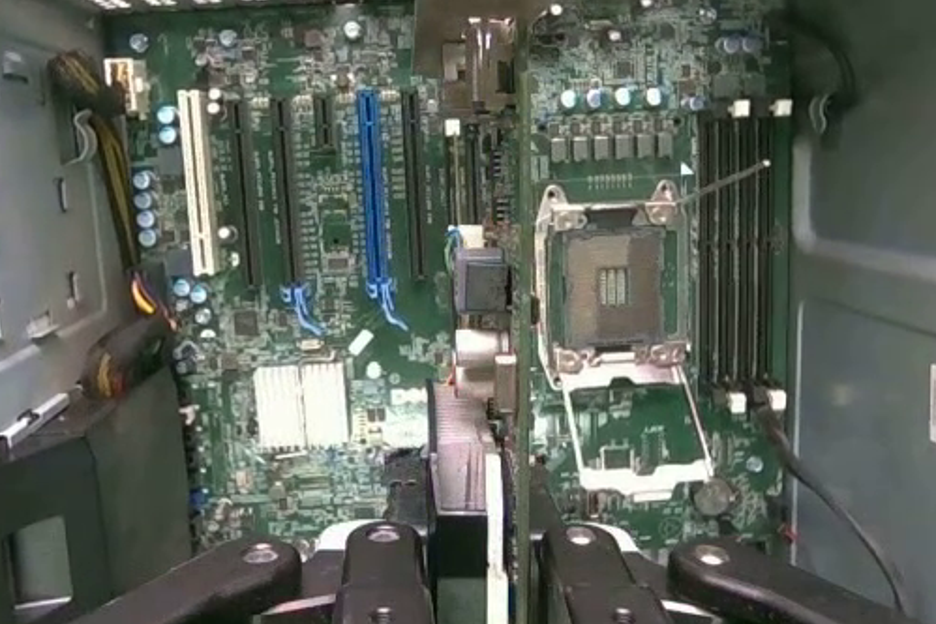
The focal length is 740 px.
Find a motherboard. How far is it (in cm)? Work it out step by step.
Position in the image: (319, 199)
Opposite edges: (142, 251), (784, 241)
Span in the image = √((784 - 142)² + (251 - 241)²) = 642 px
Real span ≈ 31.6 cm
Depth = focal length · real span / span in the image = 740 · 31.6 / 642 = 36.4 cm
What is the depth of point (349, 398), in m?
0.37
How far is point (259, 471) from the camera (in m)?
0.37
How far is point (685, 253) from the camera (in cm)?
36.5
